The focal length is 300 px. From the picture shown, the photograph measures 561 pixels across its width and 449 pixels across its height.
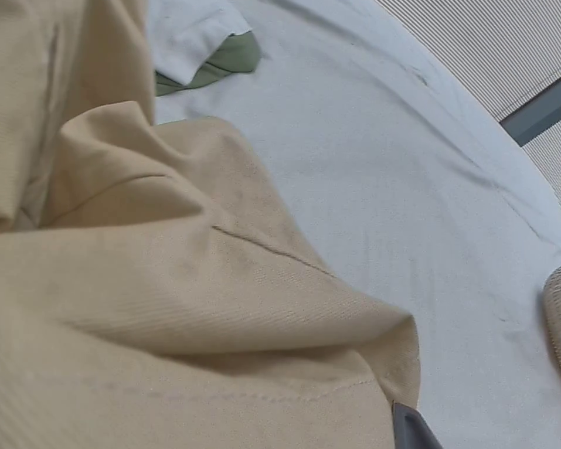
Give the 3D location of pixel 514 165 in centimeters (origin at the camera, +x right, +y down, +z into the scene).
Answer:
(69.1, -20.0, 72.8)

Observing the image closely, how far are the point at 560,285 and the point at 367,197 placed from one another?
1.169 ft

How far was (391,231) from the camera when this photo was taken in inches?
10.55

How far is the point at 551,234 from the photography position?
625 millimetres

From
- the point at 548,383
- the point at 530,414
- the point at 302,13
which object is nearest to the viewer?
the point at 530,414

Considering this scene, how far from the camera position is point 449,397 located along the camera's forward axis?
0.198 metres

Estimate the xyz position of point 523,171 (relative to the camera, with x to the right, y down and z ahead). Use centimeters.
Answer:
(77.7, -19.6, 77.5)

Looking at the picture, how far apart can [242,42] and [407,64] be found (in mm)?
467

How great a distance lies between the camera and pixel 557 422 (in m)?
0.227

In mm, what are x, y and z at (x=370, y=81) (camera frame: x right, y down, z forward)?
(120, -211, 409)

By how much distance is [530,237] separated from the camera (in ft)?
1.605

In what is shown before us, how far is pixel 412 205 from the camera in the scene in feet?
1.002

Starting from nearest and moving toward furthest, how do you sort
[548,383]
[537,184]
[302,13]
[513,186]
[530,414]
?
[530,414], [548,383], [302,13], [513,186], [537,184]

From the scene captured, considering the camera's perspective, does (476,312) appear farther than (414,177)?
No

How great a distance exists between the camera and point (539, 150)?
40.51 inches

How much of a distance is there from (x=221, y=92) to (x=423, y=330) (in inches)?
10.37

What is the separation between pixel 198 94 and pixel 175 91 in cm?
1.8

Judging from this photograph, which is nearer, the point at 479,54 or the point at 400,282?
the point at 400,282

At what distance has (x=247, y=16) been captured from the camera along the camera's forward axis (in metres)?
0.334

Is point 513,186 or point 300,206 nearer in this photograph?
point 300,206

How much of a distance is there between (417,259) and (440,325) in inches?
2.64

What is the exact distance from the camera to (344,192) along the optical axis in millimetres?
264

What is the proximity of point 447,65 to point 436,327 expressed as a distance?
1.193 meters
